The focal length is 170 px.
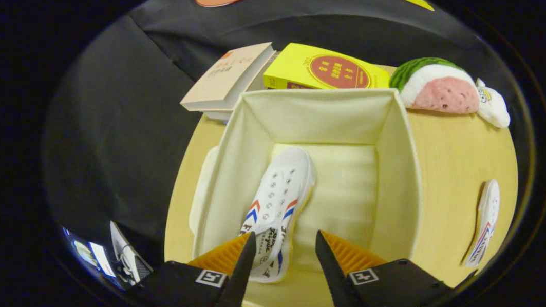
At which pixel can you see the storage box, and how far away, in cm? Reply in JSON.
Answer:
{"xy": [392, 179], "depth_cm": 15.0}

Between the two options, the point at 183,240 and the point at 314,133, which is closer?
the point at 314,133

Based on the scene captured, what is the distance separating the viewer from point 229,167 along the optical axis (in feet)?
0.616

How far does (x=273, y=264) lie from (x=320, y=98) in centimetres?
21.6

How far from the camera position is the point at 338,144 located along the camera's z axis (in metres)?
0.261

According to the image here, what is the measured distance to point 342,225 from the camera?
20.7cm

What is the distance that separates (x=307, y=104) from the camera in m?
0.184

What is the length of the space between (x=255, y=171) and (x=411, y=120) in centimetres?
35.4

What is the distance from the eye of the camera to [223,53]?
520mm

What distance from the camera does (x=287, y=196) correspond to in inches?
7.87

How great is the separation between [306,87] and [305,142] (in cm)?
12.1

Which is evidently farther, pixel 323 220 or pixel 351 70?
pixel 351 70

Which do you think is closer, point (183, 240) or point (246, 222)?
point (246, 222)

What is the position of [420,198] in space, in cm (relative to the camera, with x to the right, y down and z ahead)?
(11.1, 3.7, 8.2)

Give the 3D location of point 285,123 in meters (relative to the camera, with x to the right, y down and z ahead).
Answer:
(0.017, -0.049, 0.231)

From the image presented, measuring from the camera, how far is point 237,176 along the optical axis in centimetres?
20.1

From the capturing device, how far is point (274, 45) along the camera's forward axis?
46.8 cm

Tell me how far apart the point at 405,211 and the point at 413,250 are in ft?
0.149
